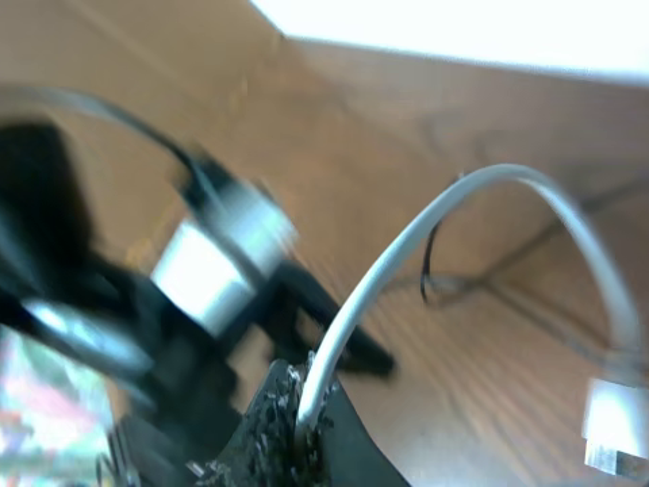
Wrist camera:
- Is the camera more than 20 centimetres away from the point at x=430, y=275?
= Yes
- From where the camera is, is the point at x=559, y=253 the more distant one compared to the point at x=348, y=160?
= No
- depth from camera for the point at x=318, y=323
[centimeters] Digits only.
= 23.7
- The point at x=43, y=256 vs the point at x=398, y=371: is the first one nearer the camera?
= Yes
